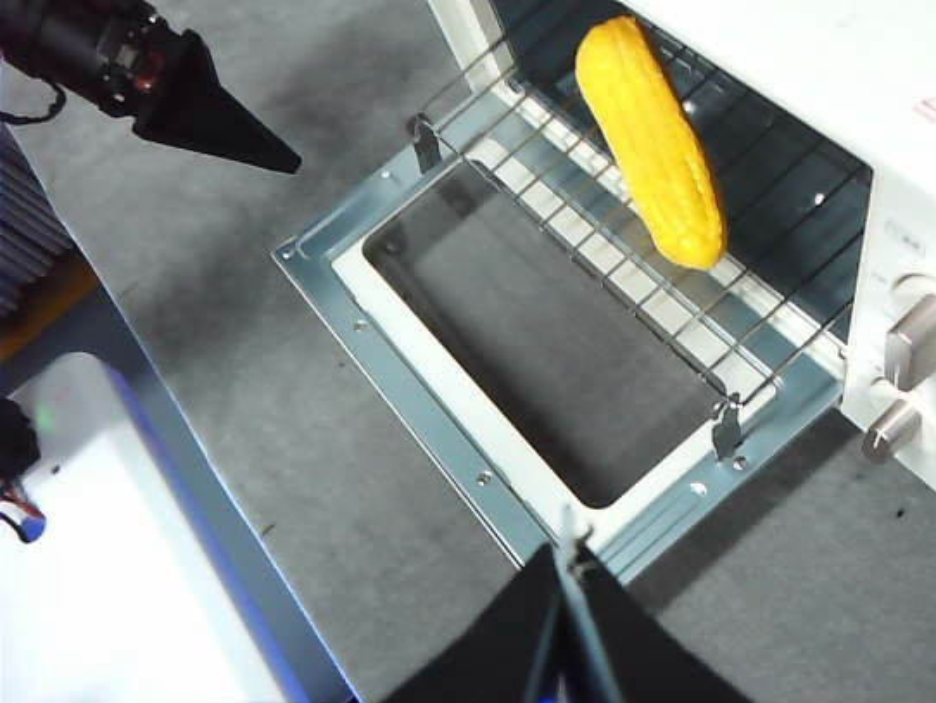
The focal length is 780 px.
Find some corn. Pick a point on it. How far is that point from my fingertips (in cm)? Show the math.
Where the fingertips would meet: pixel (565, 562), depth: about 13.4 cm
Corn: pixel (631, 99), depth: about 34.0 cm
Forward = object depth - fingertip depth = 34.0 - 13.4 = 20.6 cm
Right of the fingertips: about 2.8 cm
Down from the fingertips: about -16.2 cm
Total distance = sqrt(forward^2 + right^2 + down^2) = sqrt(20.6^2 + 2.8^2 + (-16.2)^2) = 26.4 cm
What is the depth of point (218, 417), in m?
0.484
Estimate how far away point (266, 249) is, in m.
0.528
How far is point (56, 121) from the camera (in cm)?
63.9
